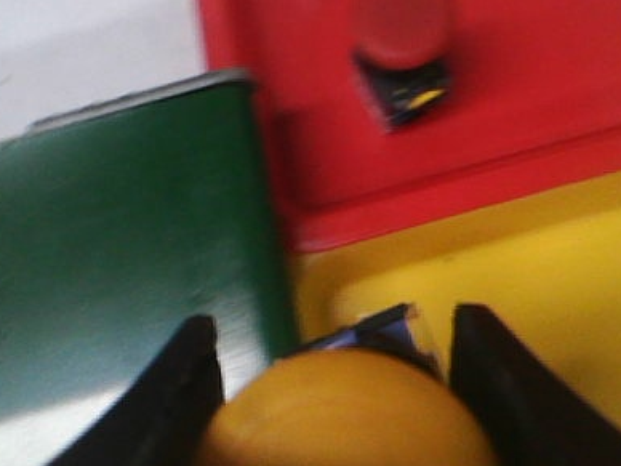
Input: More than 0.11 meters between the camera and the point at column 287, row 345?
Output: yes
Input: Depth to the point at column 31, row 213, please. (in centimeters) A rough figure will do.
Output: 28 centimeters
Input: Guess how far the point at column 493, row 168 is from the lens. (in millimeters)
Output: 310 millimeters
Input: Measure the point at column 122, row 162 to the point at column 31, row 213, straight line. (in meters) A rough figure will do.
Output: 0.04 meters
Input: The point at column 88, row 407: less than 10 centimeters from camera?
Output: no
